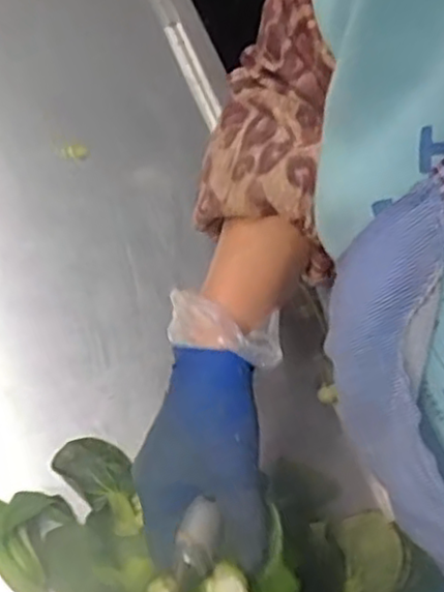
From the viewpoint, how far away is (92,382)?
52.5 centimetres

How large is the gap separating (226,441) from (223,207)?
0.13 m

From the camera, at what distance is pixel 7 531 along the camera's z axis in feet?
1.45

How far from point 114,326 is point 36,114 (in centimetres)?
22.2

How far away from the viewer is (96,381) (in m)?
0.53

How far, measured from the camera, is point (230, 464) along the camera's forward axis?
358 millimetres

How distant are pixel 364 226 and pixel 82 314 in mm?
284

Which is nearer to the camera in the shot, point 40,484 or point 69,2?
point 40,484

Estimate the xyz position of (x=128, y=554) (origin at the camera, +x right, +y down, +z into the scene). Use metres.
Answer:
(-0.062, 0.173, 0.456)

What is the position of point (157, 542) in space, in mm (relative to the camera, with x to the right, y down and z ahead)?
(-35, 134, 371)

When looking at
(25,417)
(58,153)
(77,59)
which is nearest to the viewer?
(25,417)

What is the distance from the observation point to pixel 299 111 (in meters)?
0.41

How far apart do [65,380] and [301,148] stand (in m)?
0.25

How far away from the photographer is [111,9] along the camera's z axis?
29.31 inches

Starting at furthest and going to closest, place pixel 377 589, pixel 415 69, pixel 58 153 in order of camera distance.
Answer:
pixel 58 153, pixel 377 589, pixel 415 69

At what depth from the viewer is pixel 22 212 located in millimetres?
582

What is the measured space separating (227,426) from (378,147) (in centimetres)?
15.2

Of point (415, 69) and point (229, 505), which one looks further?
point (229, 505)

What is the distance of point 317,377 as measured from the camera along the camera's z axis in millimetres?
532

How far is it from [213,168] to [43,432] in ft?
0.74

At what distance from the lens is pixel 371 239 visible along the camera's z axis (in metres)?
0.32

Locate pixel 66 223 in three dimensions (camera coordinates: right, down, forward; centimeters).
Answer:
(-12.8, -5.9, 58.3)
